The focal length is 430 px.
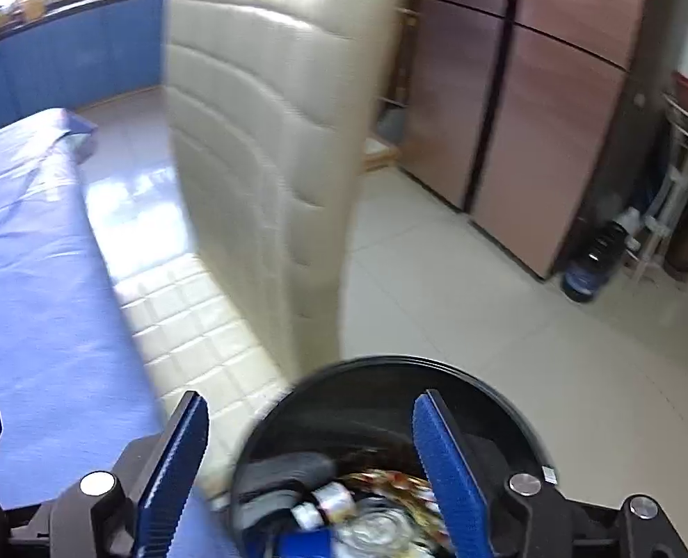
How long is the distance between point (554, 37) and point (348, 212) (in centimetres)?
109.7

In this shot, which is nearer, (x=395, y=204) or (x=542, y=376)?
(x=542, y=376)

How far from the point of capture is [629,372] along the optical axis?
3.792 feet

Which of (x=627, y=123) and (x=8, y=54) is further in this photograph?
(x=8, y=54)

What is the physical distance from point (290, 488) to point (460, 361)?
83.2cm

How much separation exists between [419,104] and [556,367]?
3.589 feet

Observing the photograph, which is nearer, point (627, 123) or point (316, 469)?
point (316, 469)

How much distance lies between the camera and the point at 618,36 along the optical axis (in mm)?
817

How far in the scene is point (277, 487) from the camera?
0.40m

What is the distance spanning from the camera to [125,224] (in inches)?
61.20

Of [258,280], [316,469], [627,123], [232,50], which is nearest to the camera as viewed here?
[232,50]

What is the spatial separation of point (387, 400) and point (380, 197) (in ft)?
4.70

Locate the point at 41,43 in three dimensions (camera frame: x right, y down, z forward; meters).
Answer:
(-1.944, -1.607, 1.989)

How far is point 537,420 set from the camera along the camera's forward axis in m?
1.03

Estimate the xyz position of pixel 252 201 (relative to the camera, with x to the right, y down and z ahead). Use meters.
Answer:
(-0.091, -0.079, 0.420)

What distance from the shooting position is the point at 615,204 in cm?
139.5

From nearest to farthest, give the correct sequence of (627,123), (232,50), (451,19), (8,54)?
(232,50), (627,123), (451,19), (8,54)

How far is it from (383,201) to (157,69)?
2141 mm

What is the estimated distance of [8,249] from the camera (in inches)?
10.99

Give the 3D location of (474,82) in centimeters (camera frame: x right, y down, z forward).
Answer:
(45.6, -67.3, 131.5)

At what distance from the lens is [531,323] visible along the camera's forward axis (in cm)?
128.3

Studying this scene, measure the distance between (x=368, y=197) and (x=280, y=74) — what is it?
1.41 m

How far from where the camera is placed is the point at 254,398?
549 millimetres
